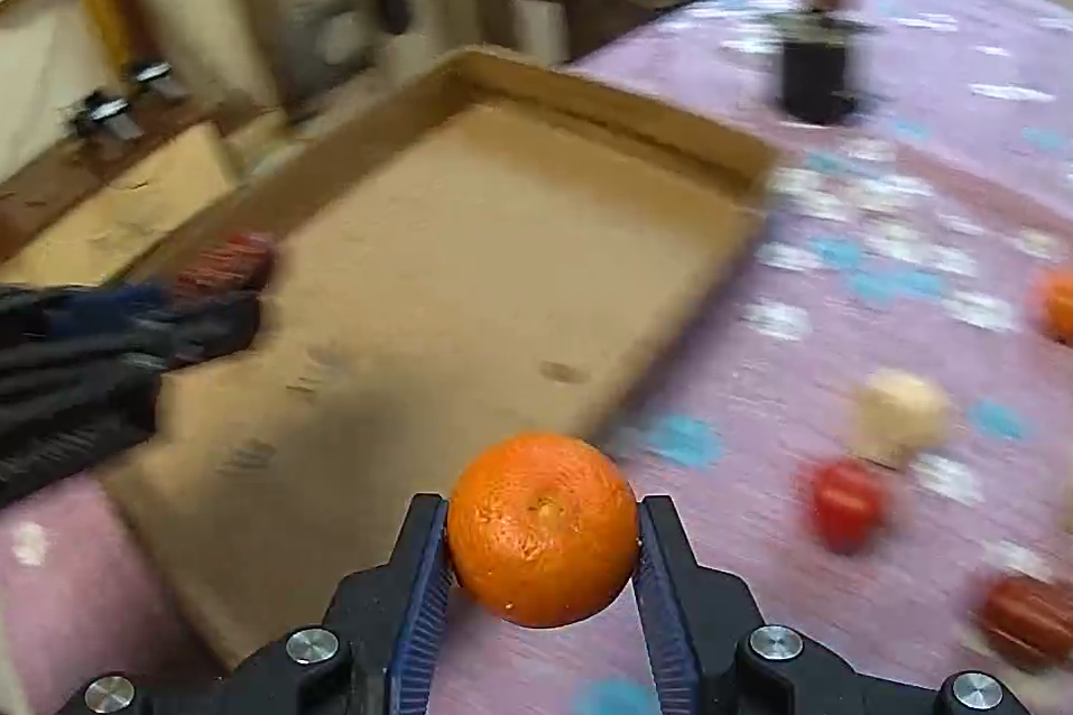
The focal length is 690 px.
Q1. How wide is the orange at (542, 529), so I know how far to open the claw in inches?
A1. Best guess: 1.2 inches.

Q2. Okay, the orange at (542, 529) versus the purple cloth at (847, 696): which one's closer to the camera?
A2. Should be the purple cloth.

